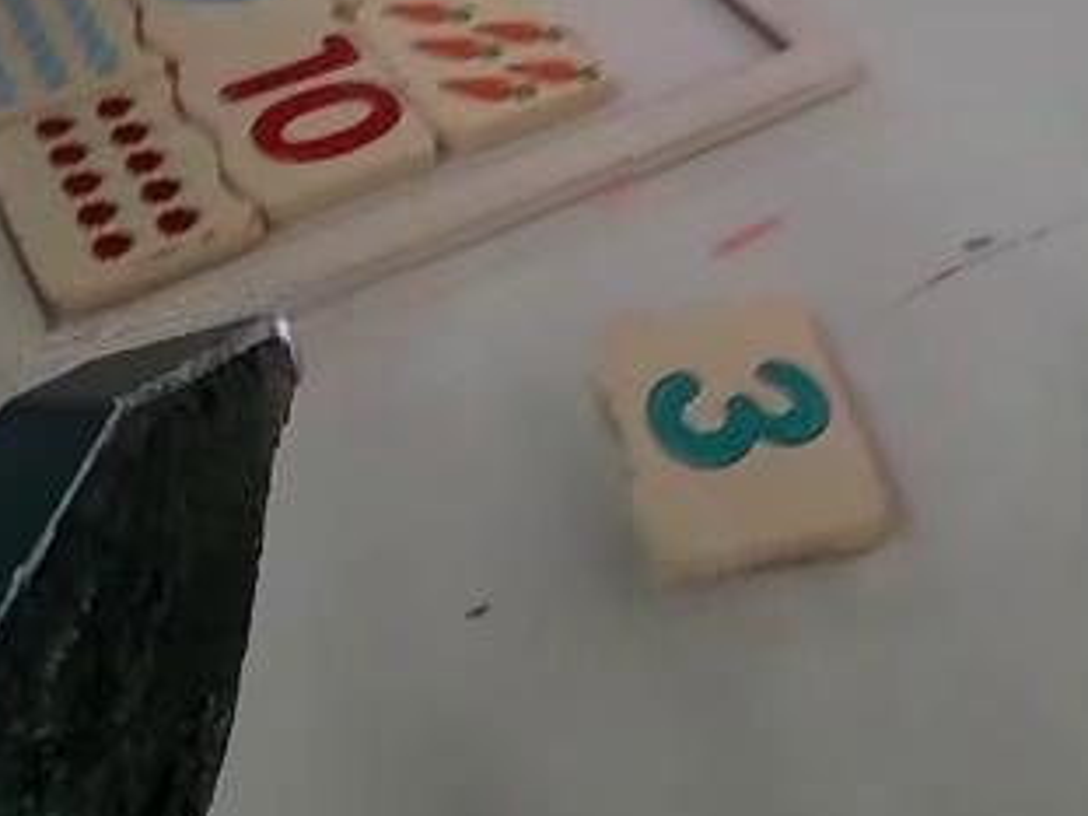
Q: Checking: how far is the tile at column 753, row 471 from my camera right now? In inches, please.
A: Approximately 6.1 in.
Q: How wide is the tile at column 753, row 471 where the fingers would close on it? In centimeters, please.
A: Roughly 2.8 cm.
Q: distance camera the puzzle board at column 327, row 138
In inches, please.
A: The puzzle board at column 327, row 138 sits about 7.5 in away.
